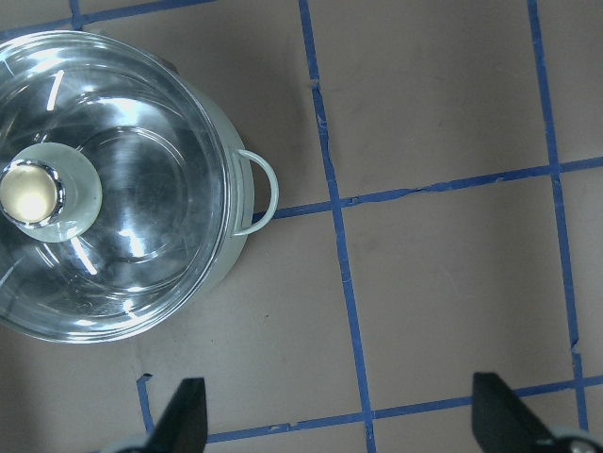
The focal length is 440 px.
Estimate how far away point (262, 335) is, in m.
0.482
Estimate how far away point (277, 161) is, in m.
0.469
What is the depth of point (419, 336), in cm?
47.8
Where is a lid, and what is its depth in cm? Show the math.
Position in the image: (142, 189)
Opposite edges: (114, 41), (114, 338)
Span in the image = 338 - 41 = 297 px
True span ≈ 23.6 cm
Distance from the camera = focal length * true span / span in the image = 440 * 23.6 / 297 = 35.0 cm
